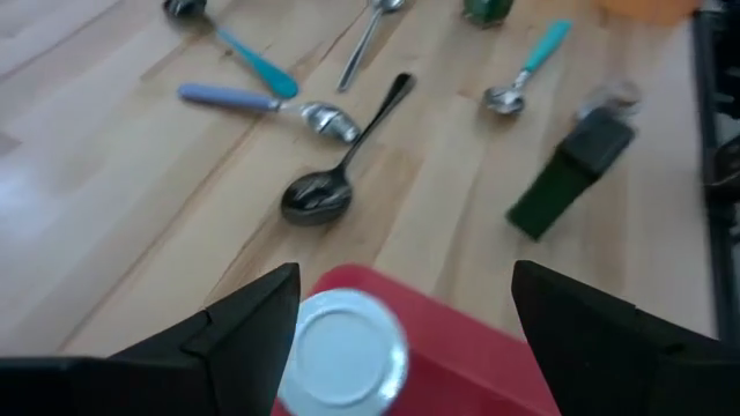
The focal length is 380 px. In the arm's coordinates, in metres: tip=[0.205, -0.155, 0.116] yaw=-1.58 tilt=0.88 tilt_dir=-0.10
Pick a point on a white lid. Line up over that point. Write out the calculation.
White lid: pixel (348, 359)
Spot straight below the gripper: (392, 304)
Error right in the image ≈ -0.016 m
Error up in the image ≈ -0.019 m
Image right, in the arm's axes = (cos(yaw), sin(yaw)) = (cos(-1.58), sin(-1.58)) = (-0.009, -1.000)
Image up, in the arm's axes = (-sin(yaw), cos(yaw)) = (1.000, -0.009)
Move = error right · image right + error up · image up = -0.016 · (-0.009, -1.000) + (-0.019) · (1.000, -0.009) = (-0.019, 0.016) m
Target = tip + move = (0.205, -0.155) + (-0.019, 0.016) = (0.186, -0.139) m
Length of the move = √((-0.019)² + 0.016²) = 0.025 m
Lined up before the move (within 0.02 m)? 0.025 ≥ 0.02, so no
